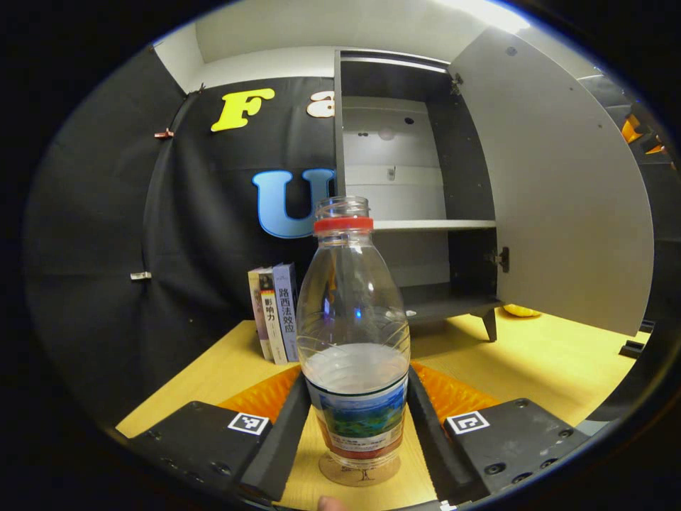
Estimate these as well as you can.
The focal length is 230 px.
depth at the point at (357, 161) (cm) = 66.1
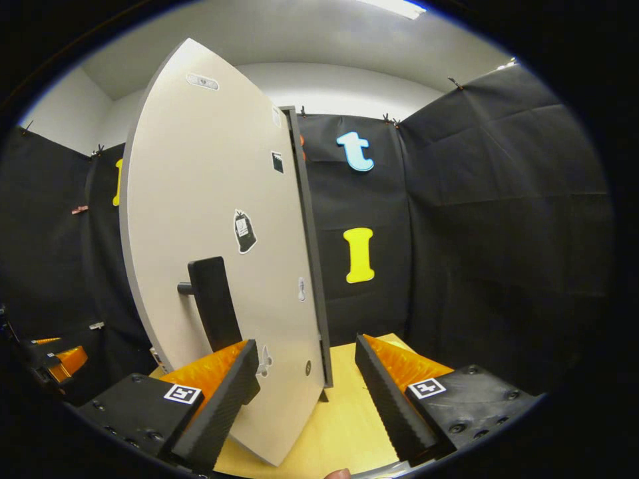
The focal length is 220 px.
depth at the point at (349, 299) (cm) = 103.3
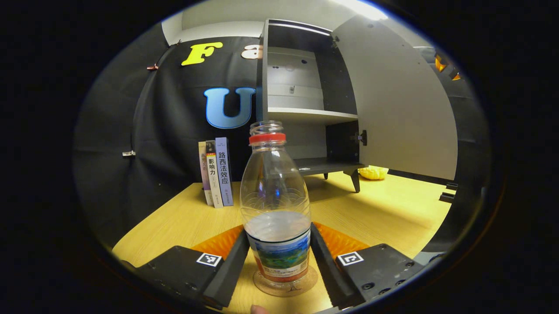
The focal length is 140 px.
depth at the point at (163, 123) (cm) = 61.2
